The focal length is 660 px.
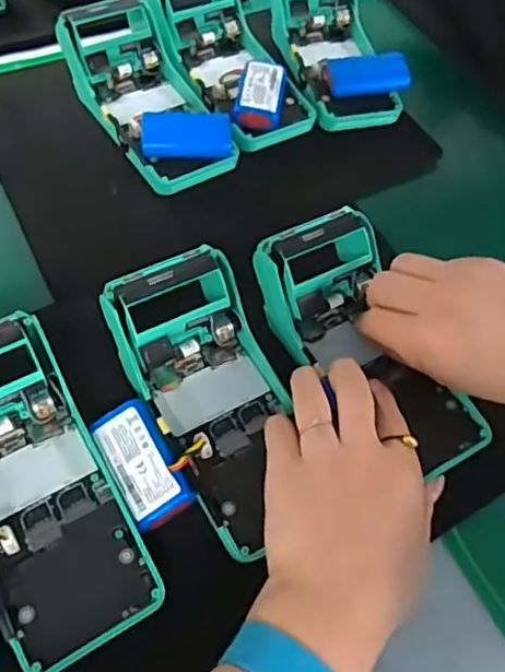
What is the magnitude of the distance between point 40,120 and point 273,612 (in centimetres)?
42.8

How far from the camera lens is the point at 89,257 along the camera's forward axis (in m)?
0.470

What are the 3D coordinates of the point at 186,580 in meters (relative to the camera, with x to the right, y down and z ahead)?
(-0.035, 0.128, 0.349)

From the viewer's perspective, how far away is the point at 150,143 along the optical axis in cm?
48.6

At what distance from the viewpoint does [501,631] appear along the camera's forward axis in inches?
14.79

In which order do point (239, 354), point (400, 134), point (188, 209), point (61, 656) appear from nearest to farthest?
point (61, 656), point (239, 354), point (188, 209), point (400, 134)

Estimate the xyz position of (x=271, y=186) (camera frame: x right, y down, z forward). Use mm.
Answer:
(15, -120, 518)

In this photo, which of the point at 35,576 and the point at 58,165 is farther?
the point at 58,165

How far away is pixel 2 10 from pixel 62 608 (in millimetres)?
553

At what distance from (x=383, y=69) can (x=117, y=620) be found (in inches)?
18.60

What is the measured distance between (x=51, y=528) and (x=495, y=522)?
261 millimetres

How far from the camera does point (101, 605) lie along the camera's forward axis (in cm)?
32.6

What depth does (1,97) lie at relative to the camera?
54.7 centimetres

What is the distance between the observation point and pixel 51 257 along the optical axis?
46.8 centimetres

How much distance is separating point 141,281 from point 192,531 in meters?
0.140

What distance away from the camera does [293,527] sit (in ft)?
1.026

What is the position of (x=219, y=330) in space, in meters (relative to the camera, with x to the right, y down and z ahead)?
(-0.020, -0.004, 0.397)

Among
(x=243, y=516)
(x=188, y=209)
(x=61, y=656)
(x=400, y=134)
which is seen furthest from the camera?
(x=400, y=134)

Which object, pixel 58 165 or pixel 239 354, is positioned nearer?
pixel 239 354

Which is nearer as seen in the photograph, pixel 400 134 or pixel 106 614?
pixel 106 614

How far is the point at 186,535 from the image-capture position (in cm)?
35.6

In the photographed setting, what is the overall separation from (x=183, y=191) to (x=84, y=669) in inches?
12.76

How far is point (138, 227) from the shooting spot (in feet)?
1.585
